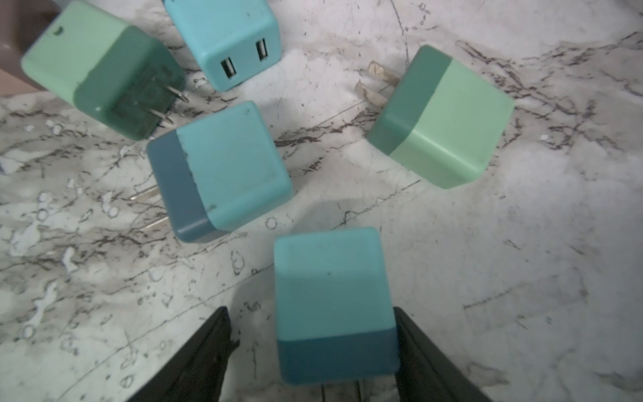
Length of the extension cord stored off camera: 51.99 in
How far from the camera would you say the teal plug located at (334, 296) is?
7.7 centimetres
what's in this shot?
Several teal and green USB wall chargers lie on a marble-patterned surface, with dark gripper fingers on either side of the nearest teal one.
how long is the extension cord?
51.99 in
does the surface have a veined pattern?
Yes, dark veins on a pale background
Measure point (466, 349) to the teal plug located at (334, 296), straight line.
7.1 centimetres
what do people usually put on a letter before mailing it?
A postage stamp
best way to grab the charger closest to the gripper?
By the sides of its body, clear of the prongs
